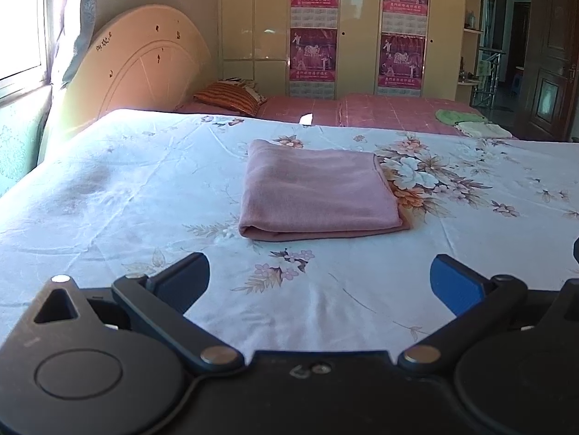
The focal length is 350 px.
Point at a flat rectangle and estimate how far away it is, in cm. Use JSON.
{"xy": [319, 192], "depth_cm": 51.1}
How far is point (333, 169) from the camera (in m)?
0.579
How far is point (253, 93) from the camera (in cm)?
213.5
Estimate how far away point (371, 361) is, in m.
0.060
